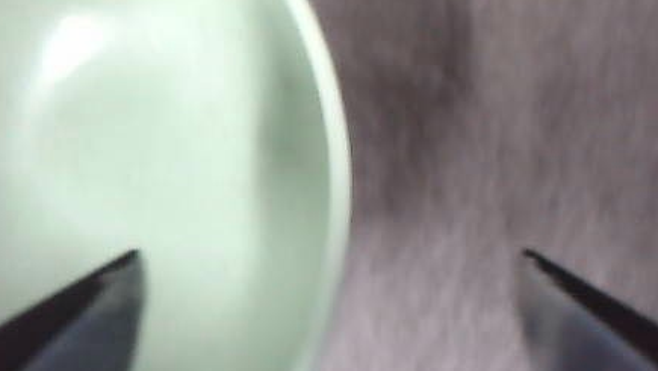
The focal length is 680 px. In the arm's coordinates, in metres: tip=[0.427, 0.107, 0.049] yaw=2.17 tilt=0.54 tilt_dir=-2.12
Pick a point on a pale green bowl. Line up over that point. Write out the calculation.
Pale green bowl: at (86, 73)
Spot straight below the gripper: (332, 267)
Offset right in the image: about -0.076 m
Offset up in the image: about 0.047 m
Image right, in the arm's axes = (cos(yaw), sin(yaw)) = (cos(2.17), sin(2.17)) = (-0.564, 0.826)
Image up, in the arm's axes = (-sin(yaw), cos(yaw)) = (-0.826, -0.564)
Move = offset right * image right + offset up * image up = -0.076 * (-0.564, 0.826) + 0.047 * (-0.826, -0.564) = (0.004, -0.089) m
New position = tip + move = (0.427, 0.107) + (0.004, -0.089) = (0.431, 0.018) m
Distance to move = sqrt(0.004^2 + (-0.089)^2) = 0.089 m
Lined up to begin with (within 0.02 m)? 0.089 >= 0.02, so no
